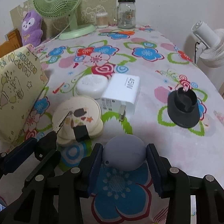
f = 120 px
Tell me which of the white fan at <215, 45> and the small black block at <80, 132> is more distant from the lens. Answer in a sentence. Depth comparison of the white fan at <215, 45> and the small black block at <80, 132>: the farther is the white fan.
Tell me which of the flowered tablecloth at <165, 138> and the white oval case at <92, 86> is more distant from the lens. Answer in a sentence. Depth comparison of the flowered tablecloth at <165, 138> and the white oval case at <92, 86>: the farther is the white oval case.
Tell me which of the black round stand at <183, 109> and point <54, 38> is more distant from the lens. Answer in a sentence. Depth comparison of the black round stand at <183, 109> and point <54, 38>: the farther is point <54, 38>.
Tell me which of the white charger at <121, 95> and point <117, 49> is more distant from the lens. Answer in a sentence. Depth comparison of the white charger at <121, 95> and point <117, 49>: the farther is point <117, 49>.
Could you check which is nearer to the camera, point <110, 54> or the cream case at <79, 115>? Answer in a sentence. Comparing point <110, 54> and the cream case at <79, 115>, the smaller distance from the camera belongs to the cream case at <79, 115>.
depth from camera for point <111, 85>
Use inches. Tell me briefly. The z-distance from the camera to point <111, 85> is 6.8 inches.
